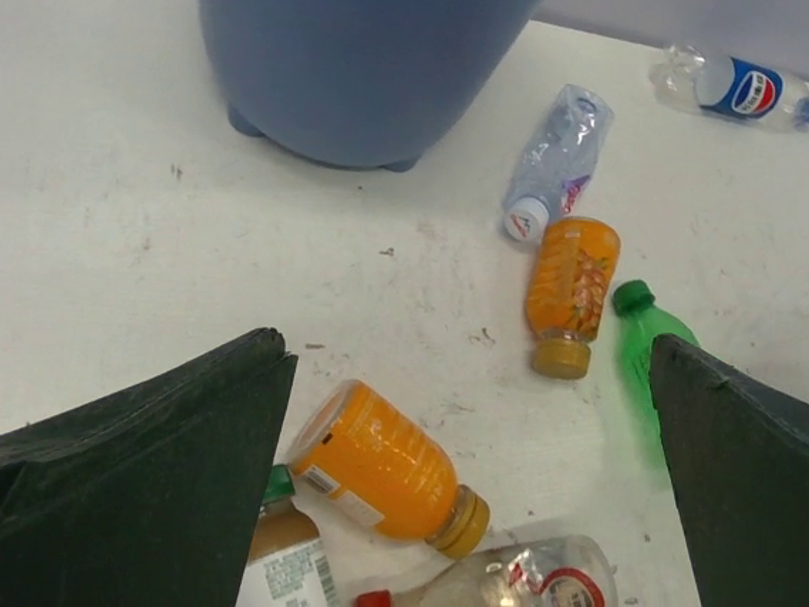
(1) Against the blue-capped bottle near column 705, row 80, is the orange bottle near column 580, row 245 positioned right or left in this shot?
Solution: left
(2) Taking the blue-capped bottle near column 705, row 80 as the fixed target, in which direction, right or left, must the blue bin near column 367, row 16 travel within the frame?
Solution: right
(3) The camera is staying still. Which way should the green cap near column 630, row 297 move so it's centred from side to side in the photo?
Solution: left
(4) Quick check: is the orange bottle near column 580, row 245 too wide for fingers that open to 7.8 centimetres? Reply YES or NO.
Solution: NO
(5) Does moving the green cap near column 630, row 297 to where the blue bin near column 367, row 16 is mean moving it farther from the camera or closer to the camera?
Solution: closer
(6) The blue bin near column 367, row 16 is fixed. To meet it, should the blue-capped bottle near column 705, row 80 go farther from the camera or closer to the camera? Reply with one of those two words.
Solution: closer
